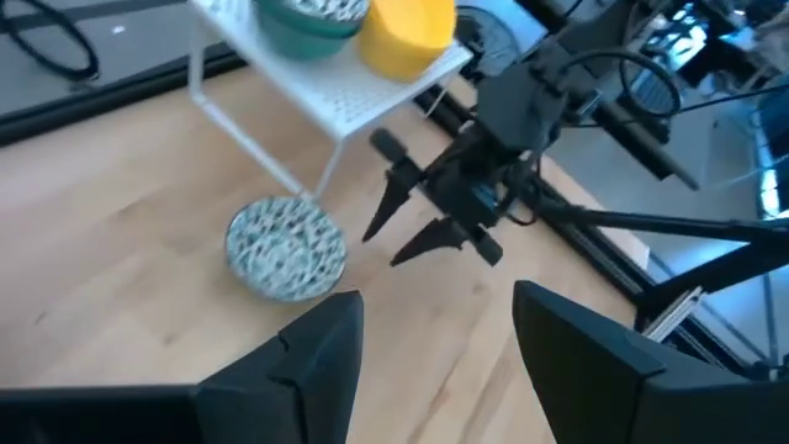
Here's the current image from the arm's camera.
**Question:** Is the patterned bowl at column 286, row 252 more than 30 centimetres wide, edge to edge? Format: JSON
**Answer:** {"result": false}

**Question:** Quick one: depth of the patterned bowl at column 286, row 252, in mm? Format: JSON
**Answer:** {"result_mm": 403}

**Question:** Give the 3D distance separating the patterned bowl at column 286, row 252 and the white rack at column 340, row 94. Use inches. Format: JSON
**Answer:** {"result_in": 6.9}

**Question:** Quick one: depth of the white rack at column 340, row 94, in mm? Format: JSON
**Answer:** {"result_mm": 426}

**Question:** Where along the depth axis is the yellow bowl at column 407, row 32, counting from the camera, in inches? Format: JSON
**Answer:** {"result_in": 16.9}

